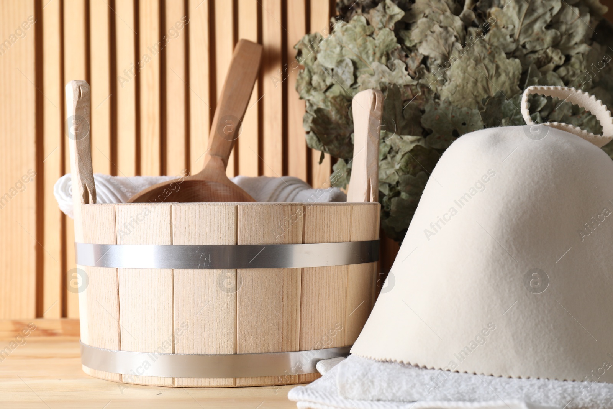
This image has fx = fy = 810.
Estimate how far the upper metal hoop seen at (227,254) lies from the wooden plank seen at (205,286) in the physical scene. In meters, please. 0.030 meters or so.
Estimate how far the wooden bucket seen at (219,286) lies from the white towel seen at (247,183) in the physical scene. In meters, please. 0.233 meters or so.
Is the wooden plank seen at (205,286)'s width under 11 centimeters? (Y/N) Y
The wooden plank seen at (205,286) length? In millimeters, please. Probably 145 millimeters.
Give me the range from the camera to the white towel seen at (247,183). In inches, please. Around 33.7 inches.
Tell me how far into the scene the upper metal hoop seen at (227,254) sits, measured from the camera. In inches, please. 25.2 inches.
